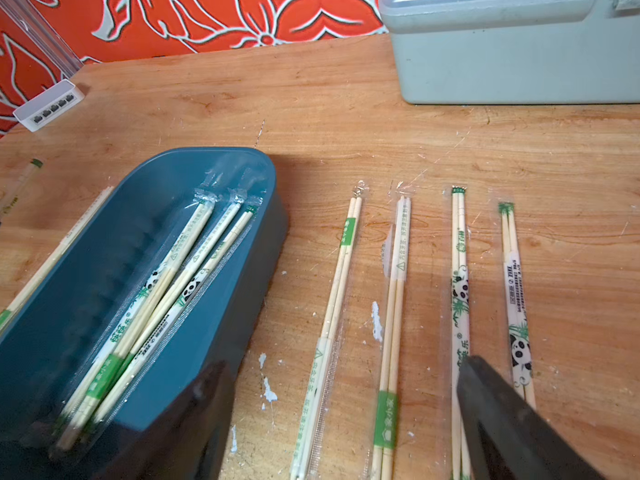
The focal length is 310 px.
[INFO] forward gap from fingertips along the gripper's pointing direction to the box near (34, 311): 0.11 m
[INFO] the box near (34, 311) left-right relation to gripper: Left
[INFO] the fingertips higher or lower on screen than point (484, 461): Higher
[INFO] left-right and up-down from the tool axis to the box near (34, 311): Left 0.24 m, down 0.09 m
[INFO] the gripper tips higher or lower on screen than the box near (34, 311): Lower
